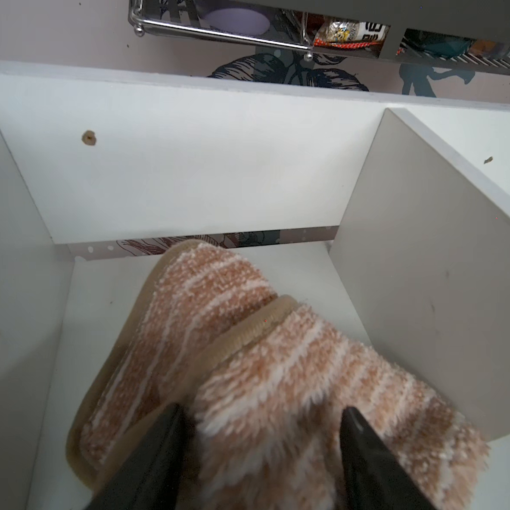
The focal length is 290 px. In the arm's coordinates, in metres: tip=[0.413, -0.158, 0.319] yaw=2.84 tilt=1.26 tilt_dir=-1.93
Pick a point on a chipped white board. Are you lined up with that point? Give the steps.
Chipped white board: at (472, 293)
Spot straight below the gripper: (265, 416)
Offset right in the image ≈ 0.080 m
Offset up in the image ≈ 0.040 m
Image right, in the arm's axes = (cos(yaw), sin(yaw)) = (cos(2.84), sin(2.84)) = (-0.955, 0.297)
Image up, in the arm's axes = (-sin(yaw), cos(yaw)) = (-0.297, -0.955)
Move = offset right × image right + offset up × image up = 0.080 × (-0.955, 0.297) + 0.040 × (-0.297, -0.955) = (-0.088, -0.014) m
New position = tip + move = (0.413, -0.158) + (-0.088, -0.014) = (0.325, -0.172) m
Length of the move = √((-0.088)² + (-0.014)²) = 0.089 m
Lined up (within 0.02 m)? 0.089 ≥ 0.02, so no
